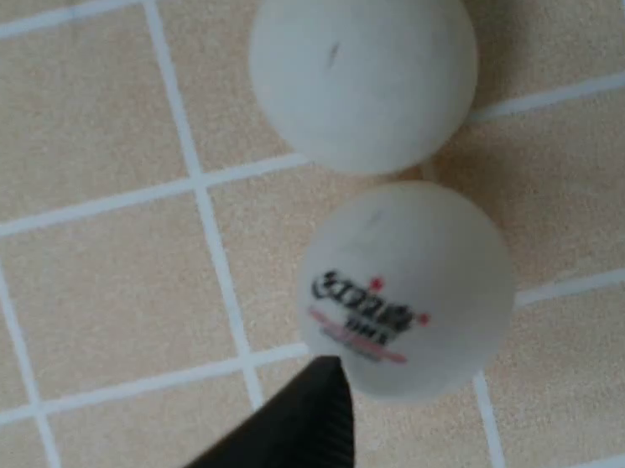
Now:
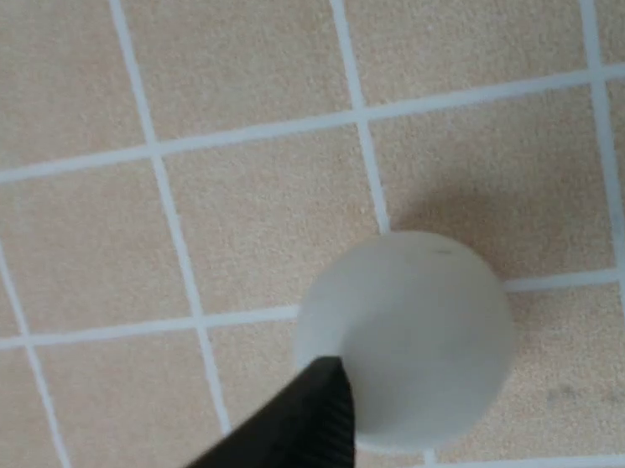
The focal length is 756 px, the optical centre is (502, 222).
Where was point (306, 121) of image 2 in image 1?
out of view
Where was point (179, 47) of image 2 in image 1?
out of view
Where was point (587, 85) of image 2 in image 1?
[192, 193]
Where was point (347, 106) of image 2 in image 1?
out of view
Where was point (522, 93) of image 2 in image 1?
[134, 203]
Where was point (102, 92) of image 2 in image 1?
out of view
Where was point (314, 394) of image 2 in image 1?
on the gripper
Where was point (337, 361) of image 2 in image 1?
on the gripper
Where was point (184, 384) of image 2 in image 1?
out of view
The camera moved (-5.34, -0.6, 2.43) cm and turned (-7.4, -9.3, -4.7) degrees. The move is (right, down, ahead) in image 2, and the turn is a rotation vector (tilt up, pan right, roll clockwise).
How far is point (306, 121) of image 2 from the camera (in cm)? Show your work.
Match in image 1: out of view, so can't triangulate
Estimated depth ~ 15.5 cm
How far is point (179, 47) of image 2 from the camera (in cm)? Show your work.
Match in image 1: out of view, so can't triangulate
Estimated depth ~ 15.7 cm
